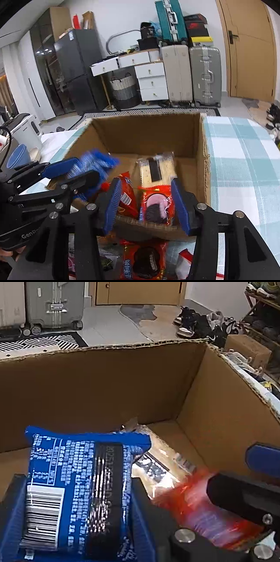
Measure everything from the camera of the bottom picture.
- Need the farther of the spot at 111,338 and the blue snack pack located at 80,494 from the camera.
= spot at 111,338
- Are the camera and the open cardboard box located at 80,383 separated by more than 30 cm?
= No
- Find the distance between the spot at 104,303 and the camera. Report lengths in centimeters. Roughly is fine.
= 265
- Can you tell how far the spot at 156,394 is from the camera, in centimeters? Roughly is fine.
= 31
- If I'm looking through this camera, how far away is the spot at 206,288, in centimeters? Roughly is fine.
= 289
